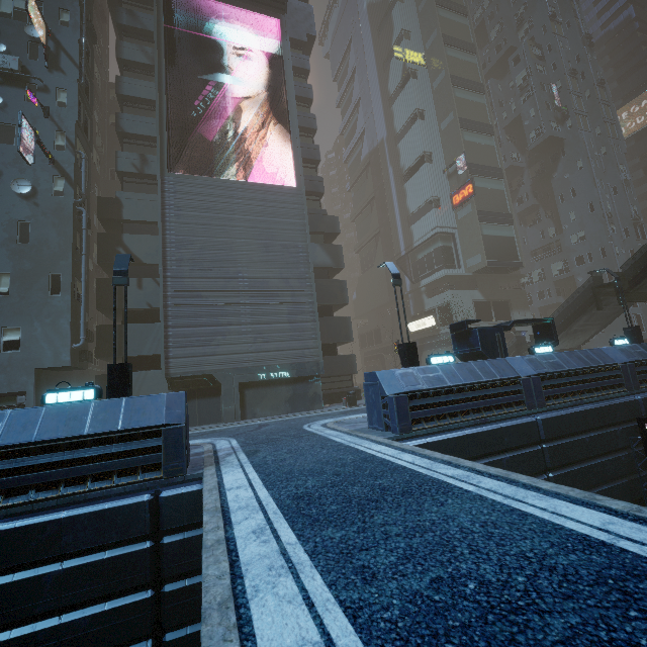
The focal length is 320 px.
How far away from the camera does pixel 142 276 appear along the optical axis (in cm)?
2142

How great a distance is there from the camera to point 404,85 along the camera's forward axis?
141 ft

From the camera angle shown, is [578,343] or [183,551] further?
[578,343]

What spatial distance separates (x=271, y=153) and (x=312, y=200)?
74.9 feet

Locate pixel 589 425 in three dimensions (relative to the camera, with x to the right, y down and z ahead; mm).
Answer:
(10023, 3823, 12172)

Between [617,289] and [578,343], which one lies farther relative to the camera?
[578,343]

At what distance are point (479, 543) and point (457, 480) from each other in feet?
6.80

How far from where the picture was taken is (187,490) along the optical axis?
24.2 ft

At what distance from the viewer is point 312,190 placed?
26594 mm

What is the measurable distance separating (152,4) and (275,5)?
32.1ft

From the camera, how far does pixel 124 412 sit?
793cm

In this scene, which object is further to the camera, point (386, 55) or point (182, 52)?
point (386, 55)

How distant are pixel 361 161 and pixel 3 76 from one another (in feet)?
148

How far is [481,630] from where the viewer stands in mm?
2387

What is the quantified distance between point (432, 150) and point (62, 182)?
37.9 meters

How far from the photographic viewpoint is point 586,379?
1353 centimetres

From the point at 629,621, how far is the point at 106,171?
40471 millimetres

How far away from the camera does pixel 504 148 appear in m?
48.5

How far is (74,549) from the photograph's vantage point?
6.52 meters

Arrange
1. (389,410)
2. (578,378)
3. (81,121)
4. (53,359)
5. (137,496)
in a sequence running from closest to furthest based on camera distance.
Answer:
(137,496)
(389,410)
(578,378)
(53,359)
(81,121)

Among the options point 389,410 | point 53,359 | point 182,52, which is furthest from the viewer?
point 182,52

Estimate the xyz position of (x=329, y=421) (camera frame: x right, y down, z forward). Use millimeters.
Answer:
(255, 4481, 14859)

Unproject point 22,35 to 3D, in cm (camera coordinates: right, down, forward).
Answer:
(-1852, -1771, 1992)
